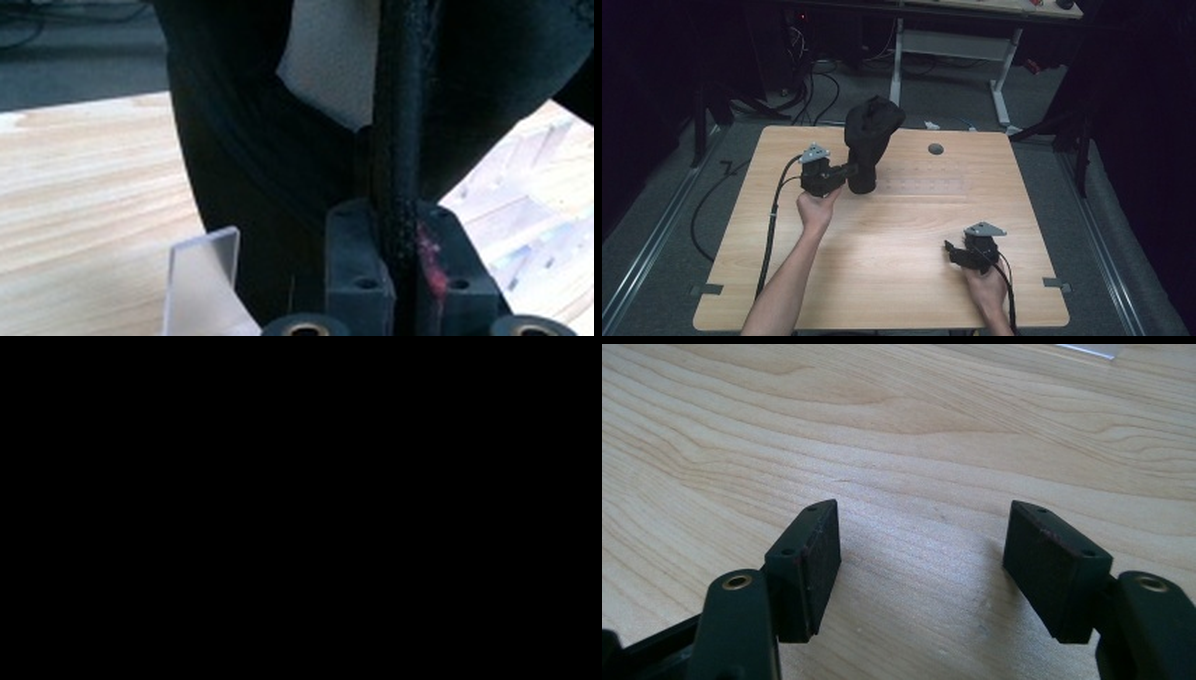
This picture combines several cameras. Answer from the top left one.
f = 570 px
### how far point (38, 181) from point (454, 329)
Report lengths in millimeters. Use a full sentence.
Going straight from point (38, 181) to point (454, 329) covers 287 mm.

### depth check: point (3, 53) vs point (40, 157), which is farther
Use a full sentence.
Of the two, point (3, 53) and point (40, 157), the farther is point (3, 53).

### Depth estimate for point (496, 74), please. Report lengths in millimeters. Use a full sentence.
The camera sees point (496, 74) at a depth of 90 mm.

### how far behind point (454, 329), depth-wise, is point (92, 165) (millimeters)? Use a full sentence.
From the viewpoint, point (92, 165) is farther than point (454, 329) by approximately 256 mm.

### From this vantage point, how far off is point (473, 263) (millimeters)? Use a full sentence.
Point (473, 263) appears at a camera distance of 84 mm.

### If you measured straight from point (3, 53) to point (92, 165) with a ruler, what would you get (millimeters)? Use a full sentence.
Measured in 3D, the distance from point (3, 53) to point (92, 165) is 1523 mm.

### Quick one: depth of point (38, 181) (millimeters)? Use a full sentence.
The distance between the camera and point (38, 181) comes out to 314 mm.

### How far is point (473, 263) located from point (496, 74) (millimeters)? Use a full sentence.
The vector from point (473, 263) to point (496, 74) has a length of 31 mm.

